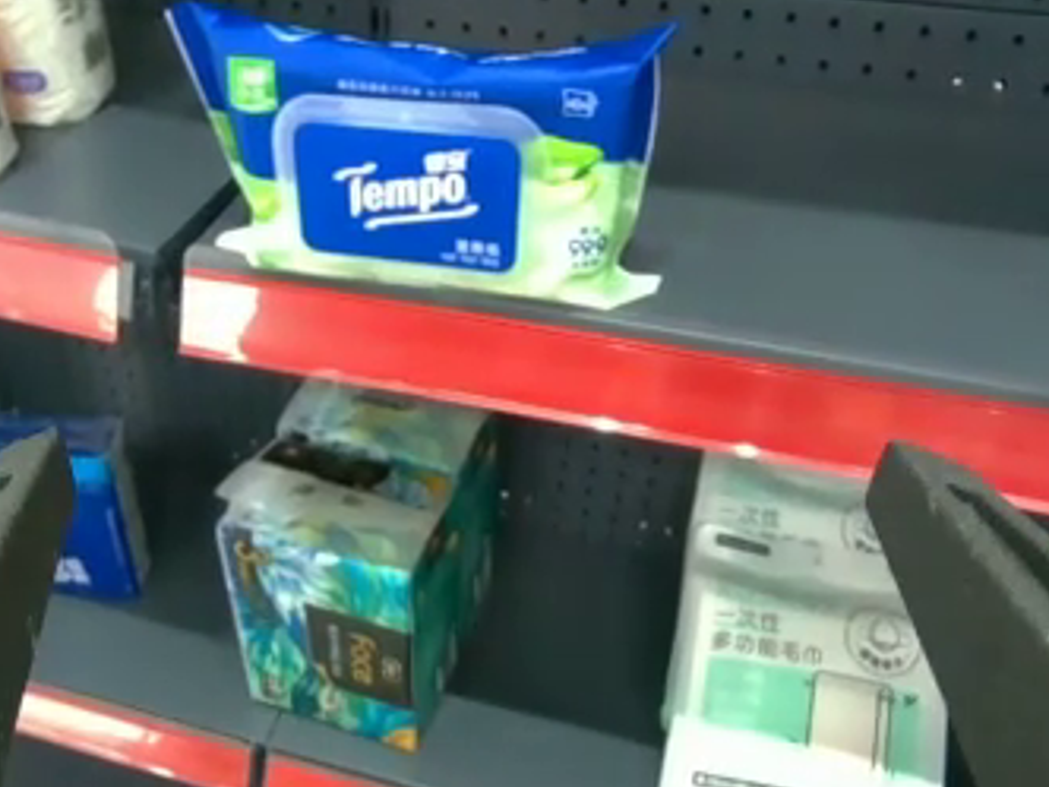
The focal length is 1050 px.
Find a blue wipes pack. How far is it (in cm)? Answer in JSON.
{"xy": [440, 165], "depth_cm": 40.8}
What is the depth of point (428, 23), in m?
0.654
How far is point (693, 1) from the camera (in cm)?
60.3
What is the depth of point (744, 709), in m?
0.681
